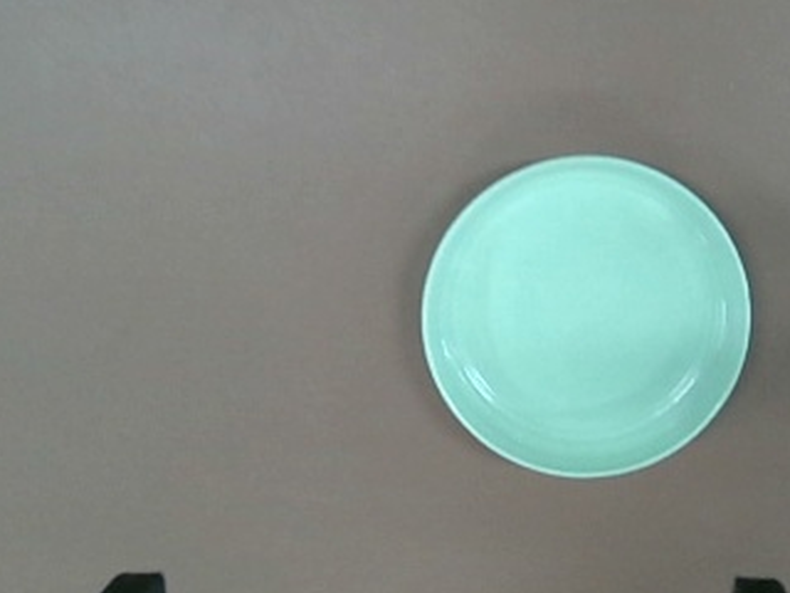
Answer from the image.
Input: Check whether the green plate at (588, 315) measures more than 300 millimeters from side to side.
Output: no
